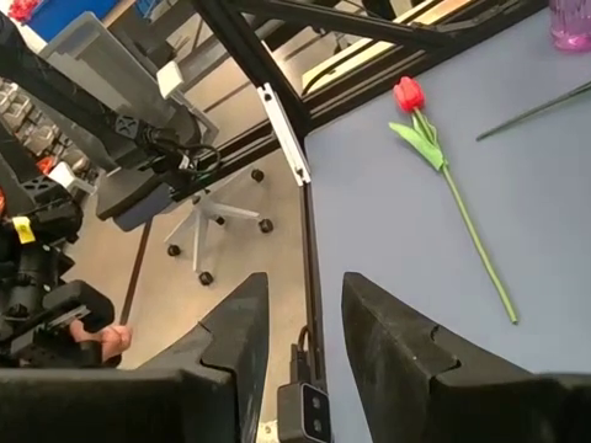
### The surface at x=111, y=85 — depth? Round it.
6 ft from the camera.

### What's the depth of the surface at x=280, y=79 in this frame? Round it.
Depth: 2 ft.

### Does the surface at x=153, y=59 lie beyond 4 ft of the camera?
yes

